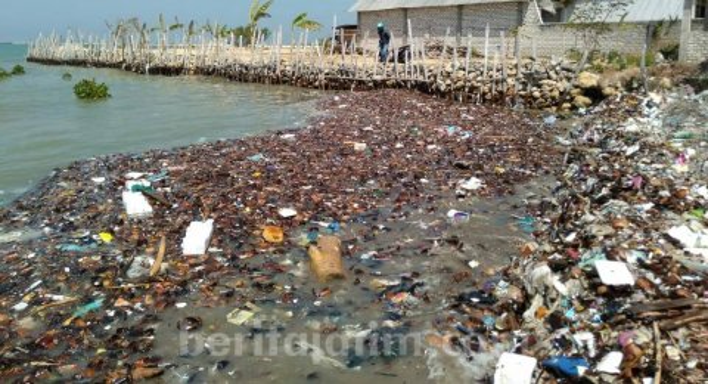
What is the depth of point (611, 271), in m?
3.662
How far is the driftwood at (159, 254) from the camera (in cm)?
489.1
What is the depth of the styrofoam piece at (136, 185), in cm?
695.1
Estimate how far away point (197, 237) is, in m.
5.223
